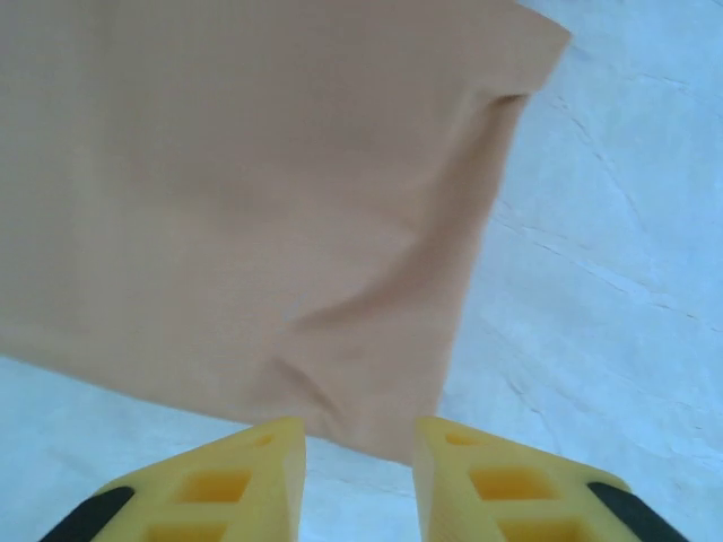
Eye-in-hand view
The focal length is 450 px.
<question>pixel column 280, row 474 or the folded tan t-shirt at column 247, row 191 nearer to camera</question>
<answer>Looks like pixel column 280, row 474.</answer>
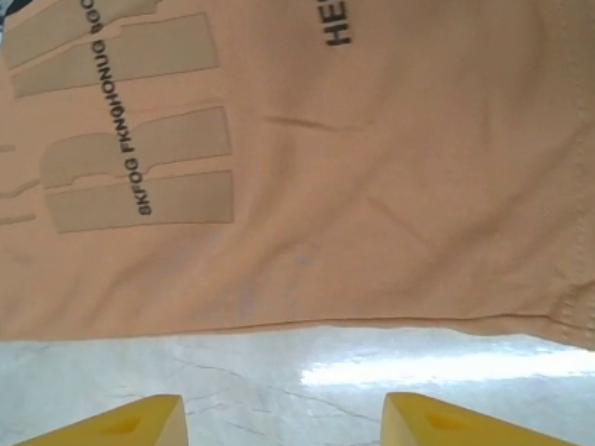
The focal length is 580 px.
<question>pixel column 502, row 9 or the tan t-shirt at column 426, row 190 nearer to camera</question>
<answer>Looks like pixel column 502, row 9.</answer>
